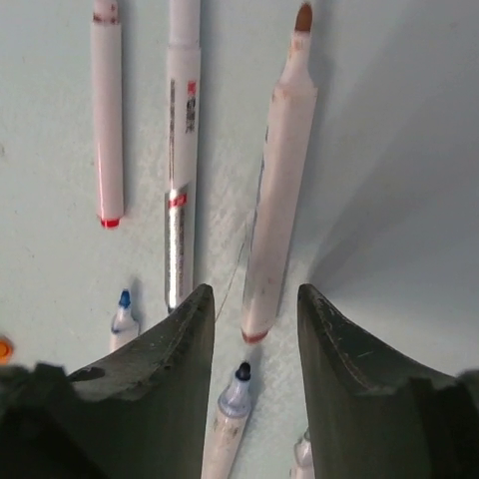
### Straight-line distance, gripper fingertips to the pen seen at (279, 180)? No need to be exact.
4 centimeters

